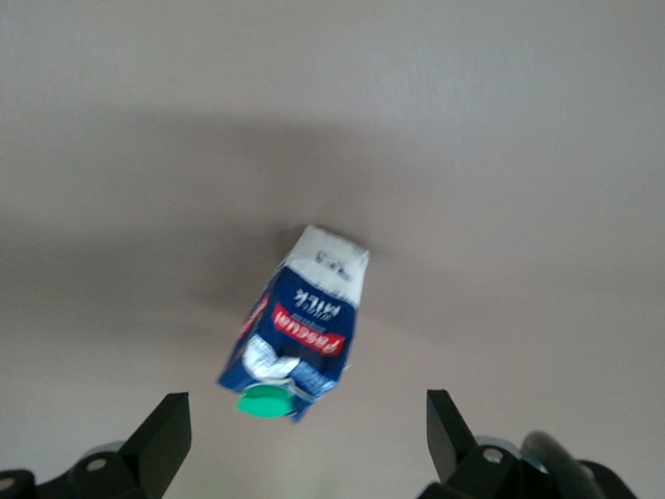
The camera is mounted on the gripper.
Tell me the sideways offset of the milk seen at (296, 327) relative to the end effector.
1.5 centimetres to the left

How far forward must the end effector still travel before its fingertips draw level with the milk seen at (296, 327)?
12.0 centimetres

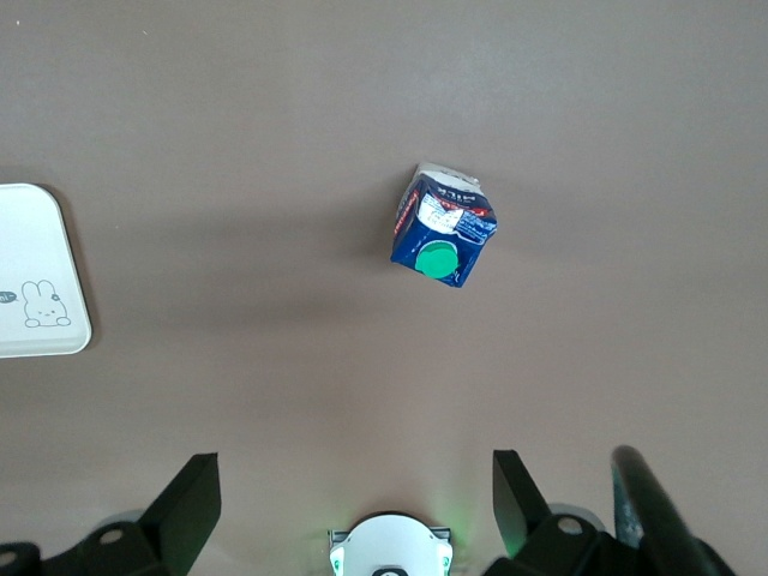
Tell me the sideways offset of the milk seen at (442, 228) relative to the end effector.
5.6 centimetres to the right

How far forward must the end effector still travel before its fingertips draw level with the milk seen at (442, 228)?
20.9 centimetres

